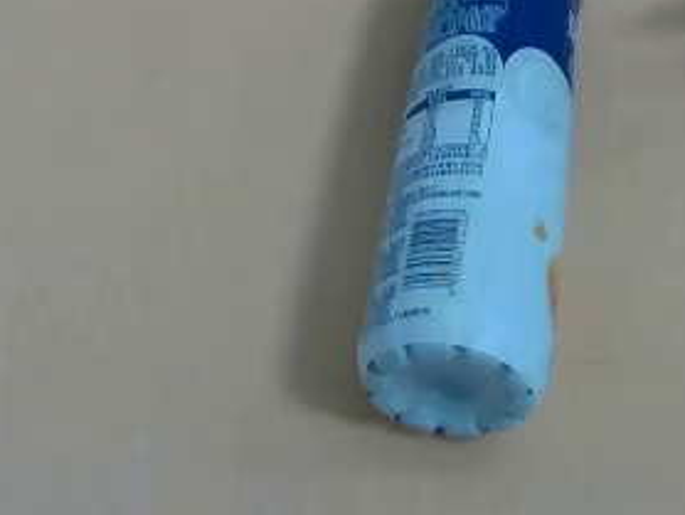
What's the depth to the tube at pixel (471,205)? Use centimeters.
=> 38.6 cm
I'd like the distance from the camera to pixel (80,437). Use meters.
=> 0.404 m
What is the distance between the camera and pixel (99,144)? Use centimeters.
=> 46.2 cm
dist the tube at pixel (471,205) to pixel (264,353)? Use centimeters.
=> 7.5 cm
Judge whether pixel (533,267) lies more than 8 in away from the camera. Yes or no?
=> yes
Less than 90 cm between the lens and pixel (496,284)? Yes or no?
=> yes
